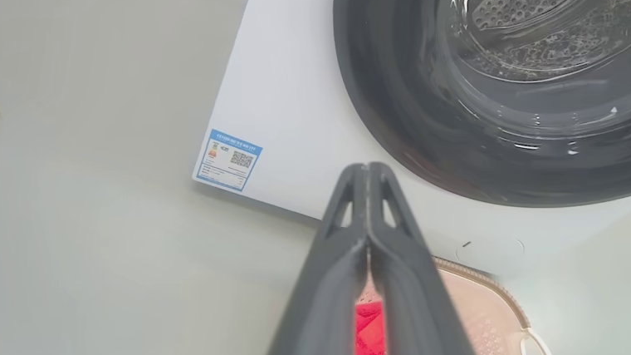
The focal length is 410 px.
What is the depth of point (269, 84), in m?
0.464
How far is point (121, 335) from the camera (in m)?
0.445
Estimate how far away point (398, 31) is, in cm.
38.9
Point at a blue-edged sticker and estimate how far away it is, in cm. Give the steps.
Position in the image: (228, 159)
Opposite edges: (202, 153), (251, 172)
Size in pixels = sqrt((251 - 202)**2 + (172 - 153)**2) = 53 px
True size ~ 6.9 cm
Depth = focal length * true size / size in pixels = 410 * 6.9 / 53 = 53.4 cm
